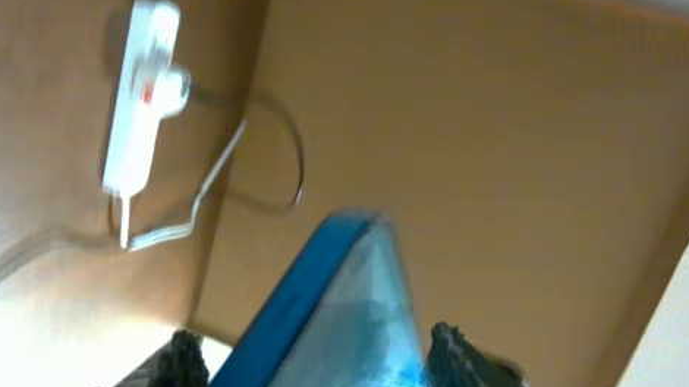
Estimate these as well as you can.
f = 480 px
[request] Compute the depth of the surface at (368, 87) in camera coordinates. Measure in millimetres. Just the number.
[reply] 843
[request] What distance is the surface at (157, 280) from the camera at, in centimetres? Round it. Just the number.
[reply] 75
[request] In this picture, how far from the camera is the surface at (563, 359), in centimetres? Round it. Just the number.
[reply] 86
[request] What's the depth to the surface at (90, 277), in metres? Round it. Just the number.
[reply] 0.55
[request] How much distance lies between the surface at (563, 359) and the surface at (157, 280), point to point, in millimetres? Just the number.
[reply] 715
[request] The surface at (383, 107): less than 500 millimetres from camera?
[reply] no
